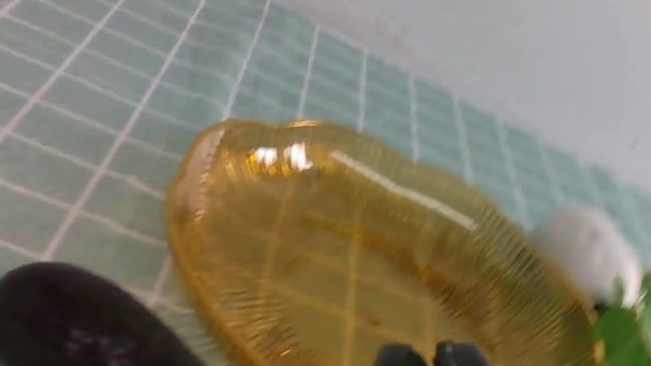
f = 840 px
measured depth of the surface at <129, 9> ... 61.3cm
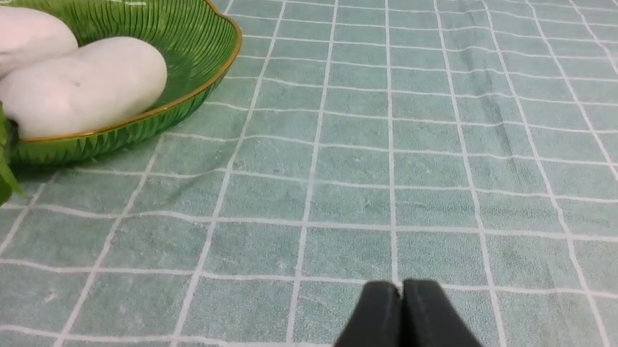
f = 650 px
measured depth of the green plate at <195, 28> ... 49.4cm
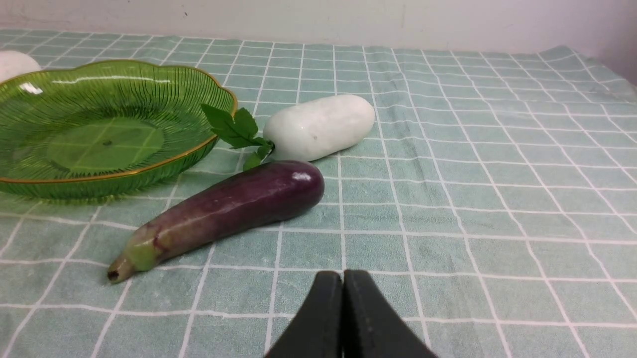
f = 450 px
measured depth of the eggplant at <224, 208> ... 32.0cm
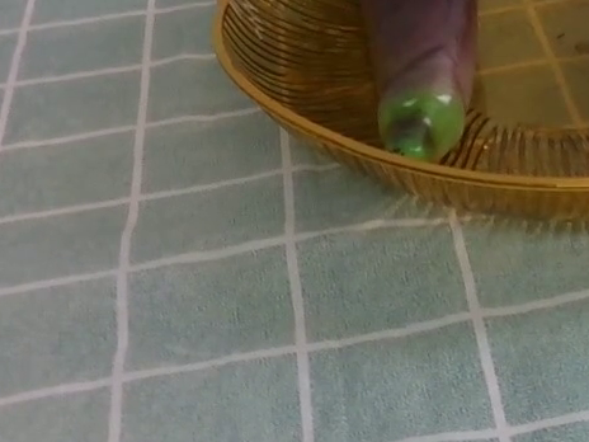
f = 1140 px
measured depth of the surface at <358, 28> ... 42.4cm
